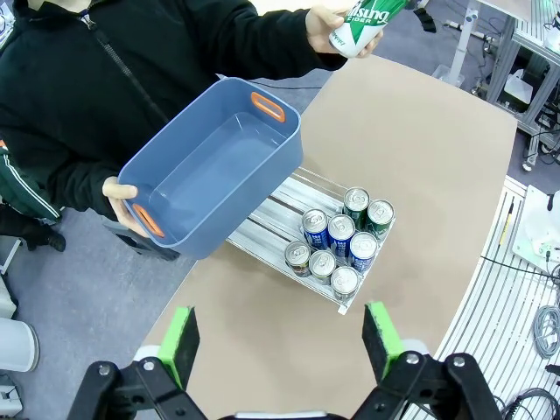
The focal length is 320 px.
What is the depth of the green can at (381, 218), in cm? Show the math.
Real size ~ 4.9 cm
Endpoints: (367, 212), (390, 223)
Apparent size = sqrt((390 - 367)**2 + (223 - 212)**2) = 25 px
Depth = focal length * real size / apparent size = 320 * 4.9 / 25 = 62.7 cm
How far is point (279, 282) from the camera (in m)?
0.710
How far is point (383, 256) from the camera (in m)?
0.688
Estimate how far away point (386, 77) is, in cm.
88.0
